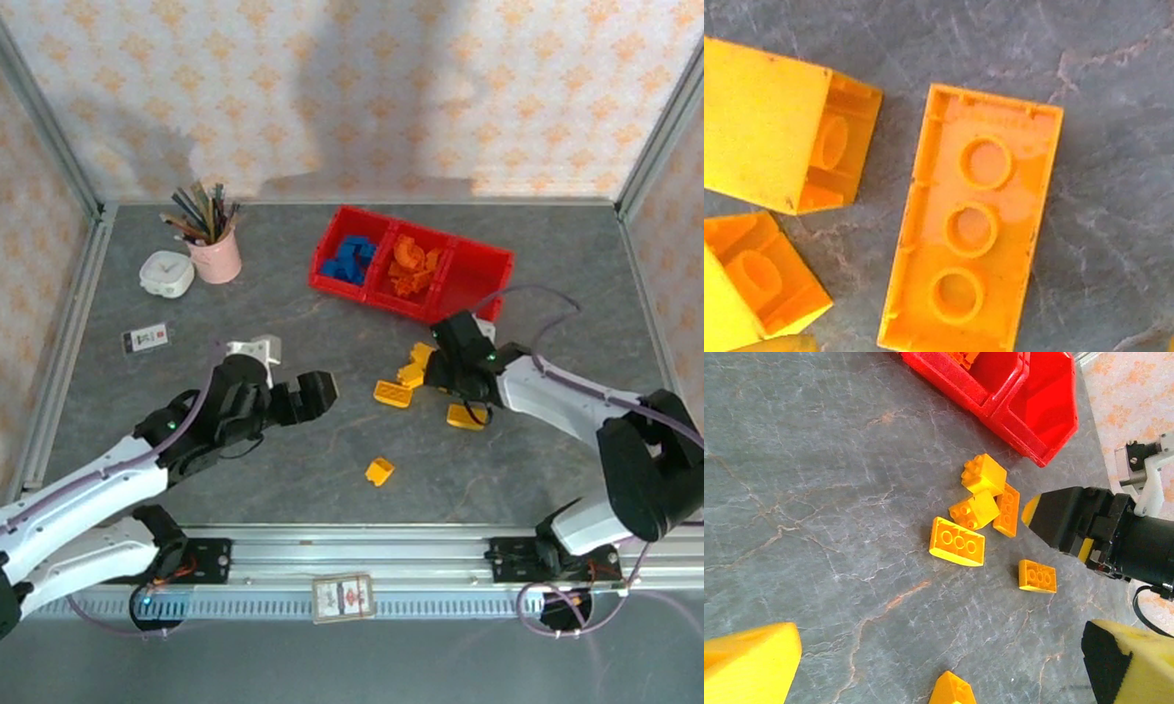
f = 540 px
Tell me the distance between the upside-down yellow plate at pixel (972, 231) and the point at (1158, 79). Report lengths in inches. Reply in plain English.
~2.3 in
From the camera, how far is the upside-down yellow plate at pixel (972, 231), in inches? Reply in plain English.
Its depth is about 4.9 in.
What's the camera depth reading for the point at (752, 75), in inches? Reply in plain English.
It's 4.6 in away.
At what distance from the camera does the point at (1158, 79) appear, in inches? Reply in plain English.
That's 5.0 in.
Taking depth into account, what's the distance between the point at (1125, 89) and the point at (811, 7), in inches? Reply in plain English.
Around 3.4 in, point to point.
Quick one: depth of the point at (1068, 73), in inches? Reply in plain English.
Roughly 5.2 in from the viewpoint.
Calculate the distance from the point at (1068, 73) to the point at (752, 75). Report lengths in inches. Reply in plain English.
2.9 in or so.
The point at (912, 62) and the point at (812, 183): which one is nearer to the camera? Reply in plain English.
The closer one is the point at (812, 183).
